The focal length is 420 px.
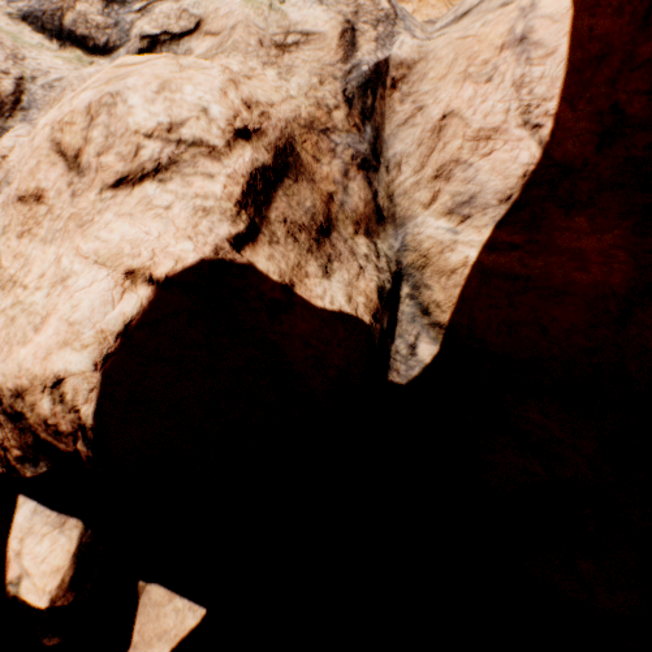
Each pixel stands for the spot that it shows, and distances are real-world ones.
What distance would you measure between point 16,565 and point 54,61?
555 centimetres

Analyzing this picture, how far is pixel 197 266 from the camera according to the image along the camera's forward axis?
2.31 meters

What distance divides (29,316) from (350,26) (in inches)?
150

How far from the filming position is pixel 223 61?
3.35 metres

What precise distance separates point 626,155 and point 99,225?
333cm

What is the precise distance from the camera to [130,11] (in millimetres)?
5157

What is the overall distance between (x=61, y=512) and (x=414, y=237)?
3594 millimetres

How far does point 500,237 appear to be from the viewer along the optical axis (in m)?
3.12

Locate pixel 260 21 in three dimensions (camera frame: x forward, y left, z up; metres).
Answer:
(3.98, 0.67, 3.14)

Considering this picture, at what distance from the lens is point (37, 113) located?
174 inches

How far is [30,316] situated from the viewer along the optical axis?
2566 mm

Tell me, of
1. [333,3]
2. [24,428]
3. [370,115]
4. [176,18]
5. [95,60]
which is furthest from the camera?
[95,60]

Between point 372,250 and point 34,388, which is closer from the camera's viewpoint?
point 34,388

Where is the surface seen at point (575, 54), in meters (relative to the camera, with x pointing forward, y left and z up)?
(2.82, -1.72, 1.89)

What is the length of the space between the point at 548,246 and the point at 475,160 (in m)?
0.92

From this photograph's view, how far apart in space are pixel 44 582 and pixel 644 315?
435 cm

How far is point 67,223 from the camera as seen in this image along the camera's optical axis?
2.61m

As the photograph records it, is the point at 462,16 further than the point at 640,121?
Yes

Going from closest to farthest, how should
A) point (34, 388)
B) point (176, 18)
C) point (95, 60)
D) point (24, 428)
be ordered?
point (34, 388), point (24, 428), point (176, 18), point (95, 60)

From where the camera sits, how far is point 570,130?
285 centimetres

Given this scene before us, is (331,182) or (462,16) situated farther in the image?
(462,16)

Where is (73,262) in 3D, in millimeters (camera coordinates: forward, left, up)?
(2458, 1560, 405)

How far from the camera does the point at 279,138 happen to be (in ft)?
9.91
